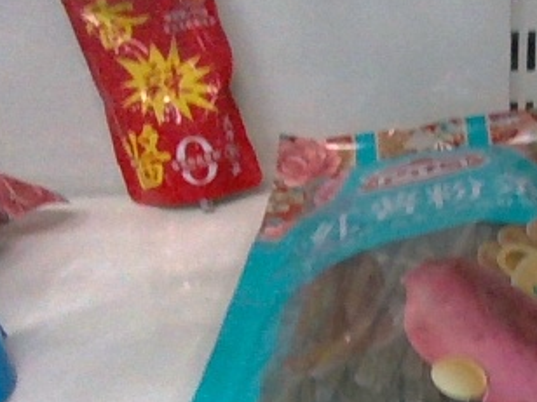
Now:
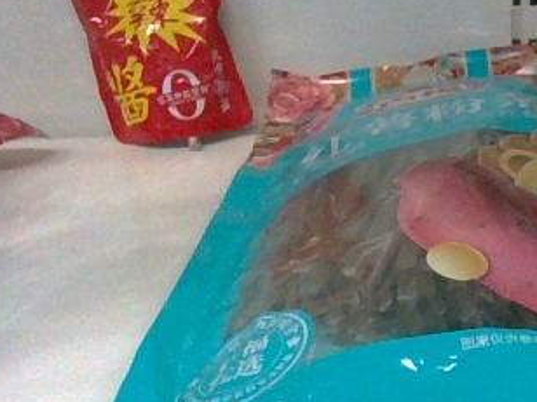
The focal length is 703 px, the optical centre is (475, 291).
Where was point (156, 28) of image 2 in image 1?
[170, 99]
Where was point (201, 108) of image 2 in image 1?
[213, 173]
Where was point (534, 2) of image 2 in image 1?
[531, 67]
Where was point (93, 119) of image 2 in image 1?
[109, 177]
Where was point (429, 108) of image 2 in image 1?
[431, 190]
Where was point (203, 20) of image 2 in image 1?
[215, 90]
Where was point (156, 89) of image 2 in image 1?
[170, 156]
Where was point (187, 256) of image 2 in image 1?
[206, 335]
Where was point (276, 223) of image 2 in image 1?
[290, 313]
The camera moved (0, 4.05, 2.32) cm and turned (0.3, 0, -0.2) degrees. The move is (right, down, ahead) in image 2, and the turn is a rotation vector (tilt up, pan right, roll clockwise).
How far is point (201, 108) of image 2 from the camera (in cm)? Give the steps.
In image 1: (213, 173)
Lens distortion: small
With the camera's turn undone = (213, 173) rotated by (-0.3, 0, 0.2) degrees = (214, 176)
Parallax in y = 176 - 108 = 68 px
Pixels from centre = 176 - 291 = -115 px
Depth = (focal length * move down - pixels from centre * move ahead) / parallax = (703 * 4.05 - (-115) * 2.32) / 68 = (2847.15 - (-266.8)) / 68 = 3113.95 / 68 = 45.8 cm
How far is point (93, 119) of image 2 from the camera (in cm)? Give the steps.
In image 1: (109, 177)
Lens distortion: too large to triangulate
Estimated depth ~ 48.0 cm
